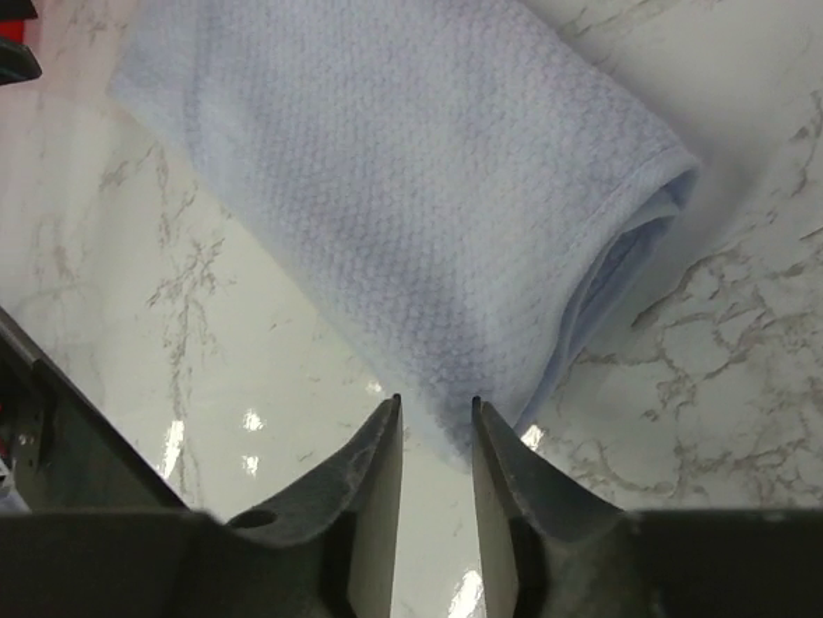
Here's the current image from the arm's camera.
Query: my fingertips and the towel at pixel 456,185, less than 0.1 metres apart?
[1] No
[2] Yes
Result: [2]
